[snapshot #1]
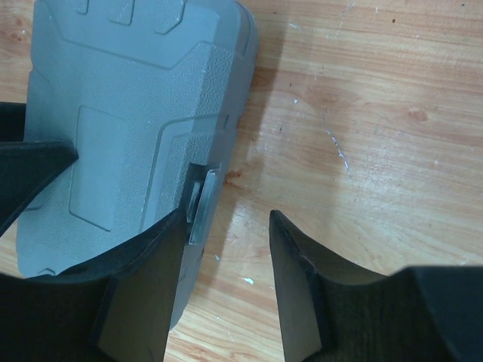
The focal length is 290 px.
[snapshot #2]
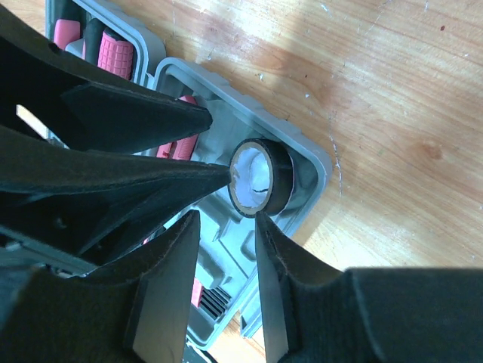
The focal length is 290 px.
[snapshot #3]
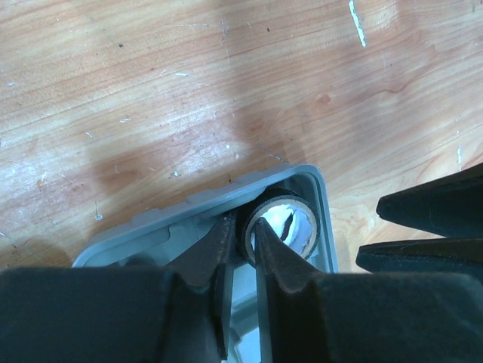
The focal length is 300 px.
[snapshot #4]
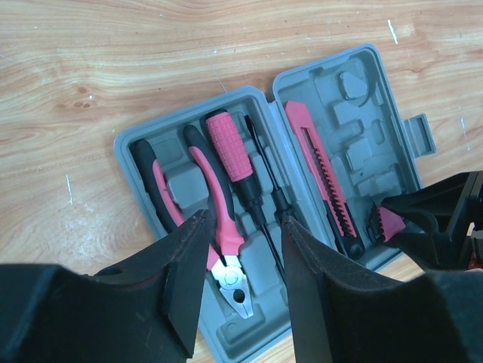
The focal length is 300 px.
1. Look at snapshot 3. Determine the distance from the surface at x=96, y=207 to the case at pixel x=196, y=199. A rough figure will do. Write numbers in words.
Four centimetres
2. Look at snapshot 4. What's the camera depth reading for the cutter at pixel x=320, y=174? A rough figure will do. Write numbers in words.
Twenty-seven centimetres
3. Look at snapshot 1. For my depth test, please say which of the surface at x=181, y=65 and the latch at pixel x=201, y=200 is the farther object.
The latch at pixel x=201, y=200
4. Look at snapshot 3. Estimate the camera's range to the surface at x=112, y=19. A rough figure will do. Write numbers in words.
Twelve centimetres
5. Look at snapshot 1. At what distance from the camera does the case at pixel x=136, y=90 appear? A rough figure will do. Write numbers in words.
Fourteen centimetres
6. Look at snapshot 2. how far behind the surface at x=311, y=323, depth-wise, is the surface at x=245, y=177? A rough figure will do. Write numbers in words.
Eleven centimetres
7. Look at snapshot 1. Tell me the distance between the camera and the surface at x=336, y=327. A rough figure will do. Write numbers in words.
Six centimetres
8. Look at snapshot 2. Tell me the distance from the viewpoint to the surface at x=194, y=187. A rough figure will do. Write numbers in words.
Fifteen centimetres
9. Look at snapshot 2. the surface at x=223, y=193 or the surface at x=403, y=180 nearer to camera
The surface at x=403, y=180
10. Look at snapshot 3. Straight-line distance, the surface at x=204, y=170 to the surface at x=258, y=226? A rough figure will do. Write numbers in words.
Four centimetres
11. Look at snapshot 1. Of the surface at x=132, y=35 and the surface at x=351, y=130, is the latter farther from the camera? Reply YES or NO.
YES
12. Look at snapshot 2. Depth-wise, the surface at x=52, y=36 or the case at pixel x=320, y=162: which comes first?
The case at pixel x=320, y=162
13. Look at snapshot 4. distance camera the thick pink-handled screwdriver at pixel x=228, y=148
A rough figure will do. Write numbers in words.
Twenty-three centimetres
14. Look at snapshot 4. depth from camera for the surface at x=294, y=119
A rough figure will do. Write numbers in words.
Twenty-six centimetres
